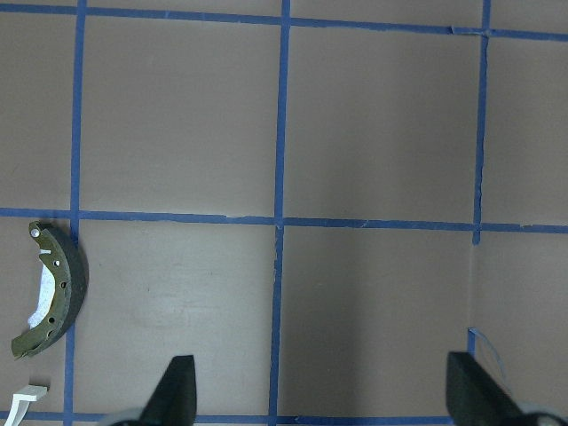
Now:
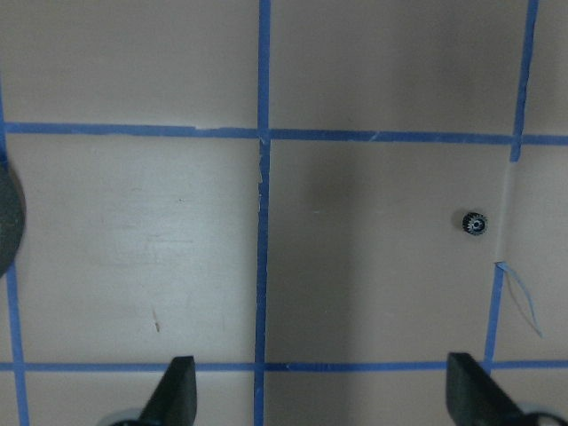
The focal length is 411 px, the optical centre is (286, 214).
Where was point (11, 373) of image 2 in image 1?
[61, 422]
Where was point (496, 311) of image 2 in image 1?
hidden
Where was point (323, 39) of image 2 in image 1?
[324, 152]
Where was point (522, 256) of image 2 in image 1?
[490, 321]
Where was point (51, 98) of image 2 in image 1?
[118, 194]
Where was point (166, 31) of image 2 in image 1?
[208, 146]
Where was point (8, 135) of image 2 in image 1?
[81, 220]
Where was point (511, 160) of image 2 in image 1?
[473, 243]
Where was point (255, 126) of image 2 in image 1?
[272, 215]
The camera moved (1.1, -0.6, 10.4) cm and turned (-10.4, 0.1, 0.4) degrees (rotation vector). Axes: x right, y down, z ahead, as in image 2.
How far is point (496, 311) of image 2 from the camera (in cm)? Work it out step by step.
Same point in image 1: hidden, so can't triangulate
Depth ≈ 42.7 cm
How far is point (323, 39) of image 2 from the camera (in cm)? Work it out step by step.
Same point in image 1: (324, 152)
Lens distortion: small
Without the rotation = (324, 152) rotated by (10.4, -0.1, -0.4) degrees = (324, 72)
Shift in y = 72 − 39 = 33 px
Pixels from centre = 72 − 214 = -142 px
Depth = (focal length × move down − pixels from centre × move ahead) ÷ shift = (411 × (-0.6) − (-142) × 10.4) ÷ 33 = (-246.6 − (-1476.8)) ÷ 33 = 1230.2 ÷ 33 = 37.3 cm
